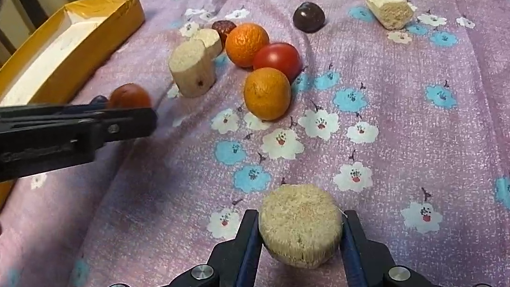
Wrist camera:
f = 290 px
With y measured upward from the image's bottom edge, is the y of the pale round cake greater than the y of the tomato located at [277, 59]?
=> no
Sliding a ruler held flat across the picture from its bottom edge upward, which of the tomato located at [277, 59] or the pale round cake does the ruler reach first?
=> the pale round cake
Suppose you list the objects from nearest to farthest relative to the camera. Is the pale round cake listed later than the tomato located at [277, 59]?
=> no
